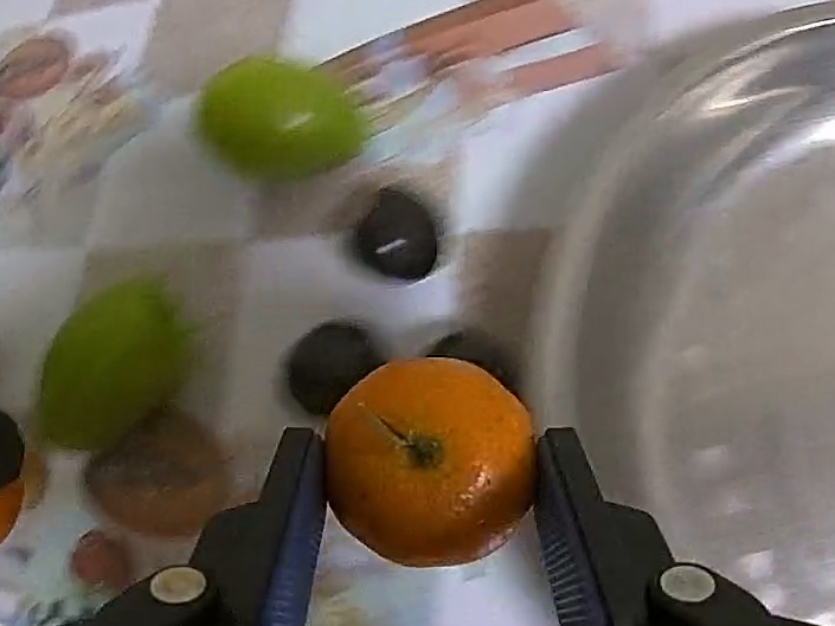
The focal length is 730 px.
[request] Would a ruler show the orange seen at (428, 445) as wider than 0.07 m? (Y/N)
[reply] N
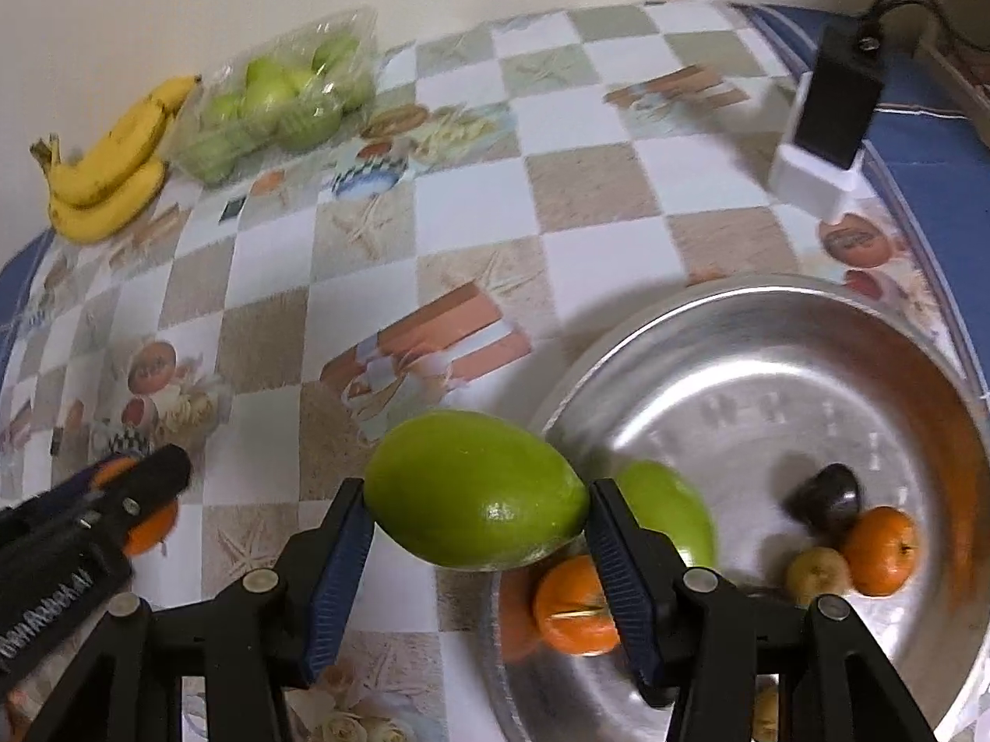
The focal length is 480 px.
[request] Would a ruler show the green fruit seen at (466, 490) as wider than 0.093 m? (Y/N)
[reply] N
